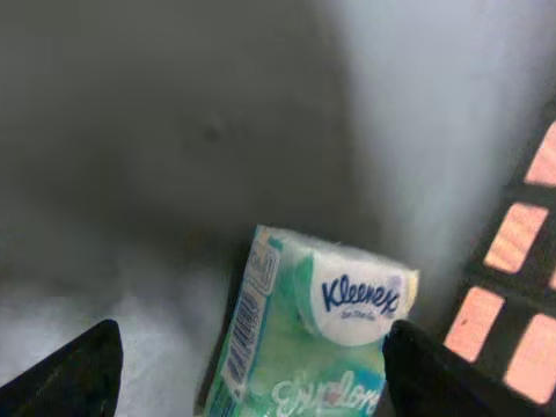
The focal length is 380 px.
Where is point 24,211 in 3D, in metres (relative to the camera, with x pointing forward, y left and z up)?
(0.095, 0.068, -0.001)

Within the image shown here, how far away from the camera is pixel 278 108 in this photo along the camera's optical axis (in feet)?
0.394

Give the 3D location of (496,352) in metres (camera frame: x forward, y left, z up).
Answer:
(0.137, -0.077, -0.051)

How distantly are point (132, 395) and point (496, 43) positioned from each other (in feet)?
0.603

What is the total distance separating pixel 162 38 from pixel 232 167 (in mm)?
42

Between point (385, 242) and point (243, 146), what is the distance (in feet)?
0.222

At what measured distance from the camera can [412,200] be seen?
149 mm

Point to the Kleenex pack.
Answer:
[323,336]

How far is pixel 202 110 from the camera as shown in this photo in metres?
0.110

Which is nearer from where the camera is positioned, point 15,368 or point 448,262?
point 15,368

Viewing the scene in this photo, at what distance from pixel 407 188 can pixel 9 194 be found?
0.131 metres

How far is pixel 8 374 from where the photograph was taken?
0.328 feet

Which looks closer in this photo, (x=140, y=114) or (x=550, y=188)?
(x=140, y=114)

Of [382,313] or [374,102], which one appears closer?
[382,313]

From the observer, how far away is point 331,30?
12.3 centimetres

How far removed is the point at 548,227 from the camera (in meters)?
0.139

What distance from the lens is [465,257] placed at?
157 mm

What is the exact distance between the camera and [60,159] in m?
0.097
